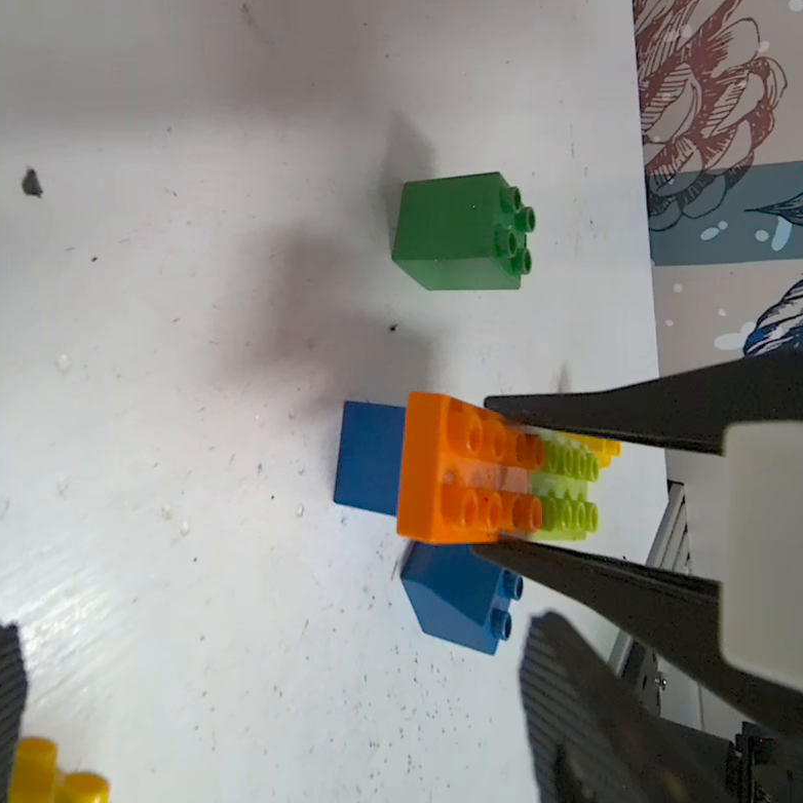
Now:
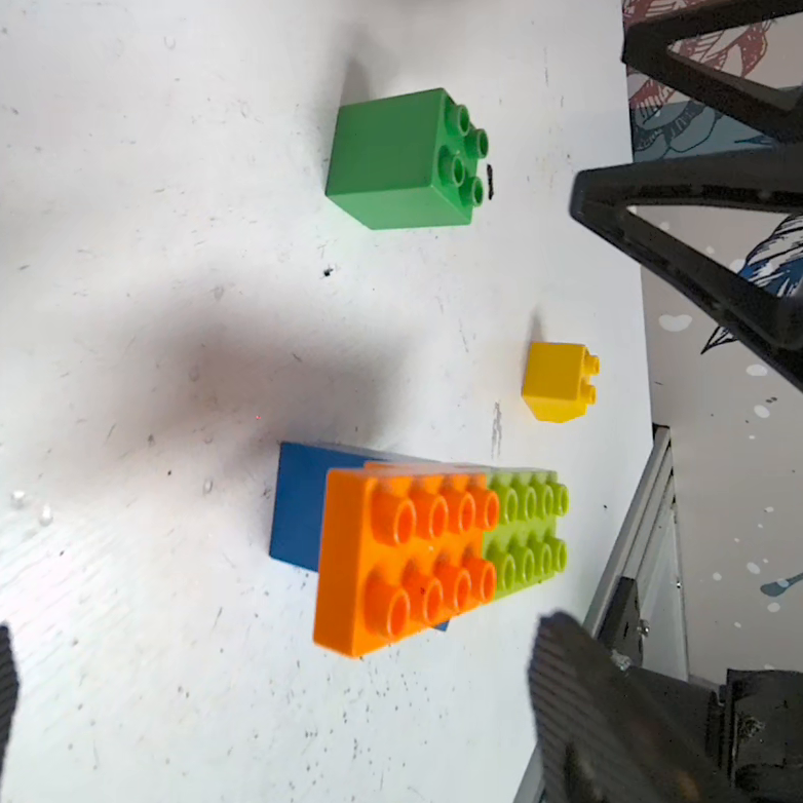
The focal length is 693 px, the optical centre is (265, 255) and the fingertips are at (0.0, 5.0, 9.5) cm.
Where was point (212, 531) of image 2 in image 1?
[302, 550]
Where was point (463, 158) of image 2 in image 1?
[515, 233]
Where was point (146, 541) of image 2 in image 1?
[255, 555]
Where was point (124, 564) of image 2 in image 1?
[239, 573]
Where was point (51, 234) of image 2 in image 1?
[196, 293]
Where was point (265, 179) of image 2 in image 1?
[347, 246]
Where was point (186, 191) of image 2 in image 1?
[289, 256]
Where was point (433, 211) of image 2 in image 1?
[487, 277]
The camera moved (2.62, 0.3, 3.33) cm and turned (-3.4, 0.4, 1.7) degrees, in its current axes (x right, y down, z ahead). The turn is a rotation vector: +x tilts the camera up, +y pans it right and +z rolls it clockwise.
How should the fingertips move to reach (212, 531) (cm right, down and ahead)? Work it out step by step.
Same point in image 1: (302, 550)
Lens distortion: small
Corrected for the turn = (302, 550) rotated by (3.4, -0.4, -1.7) degrees = (304, 501)
Disparity in x = 304 - 212 = 92 px
Pixels from centre = 304 - 265 = 39 px
Depth = (focal length * move right - pixels from centre * move ahead) / disparity = (693 * 2.62 - 39 * 3.33) / 92 = (1815.66 - 129.87) / 92 = 1685.79 / 92 = 18.3 cm
Right of the camera: about -1.4 cm
Down from the camera: about 6.9 cm
From the fingertips = (right, down, depth) - fingertips = (-1.4, 6.9, 18.3) - (0.0, 5.0, 9.5) = (-1.4, 1.9, 8.8) cm
Between the fingers? no
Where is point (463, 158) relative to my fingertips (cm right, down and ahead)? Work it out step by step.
Same point in image 1: (515, 233)
Lens distortion: small
Corrected for the turn = (515, 233) rotated by (3.4, -0.4, -1.7) degrees = (509, 184)
Disparity in x = 509 - 463 = 46 px
Pixels from centre = 509 - 265 = 244 px
Depth = (focal length * move right - pixels from centre * move ahead) / disparity = (693 * 2.62 - 244 * 3.33) / 46 = (1815.66 - 812.52) / 46 = 1003.14 / 46 = 21.8 cm
Right of the camera: about 6.2 cm
Down from the camera: about -2.9 cm
From the fingertips = (right, down, depth) - fingertips = (6.2, -2.9, 21.8) - (0.0, 5.0, 9.5) = (6.2, -7.9, 12.3) cm
Between the fingers? no
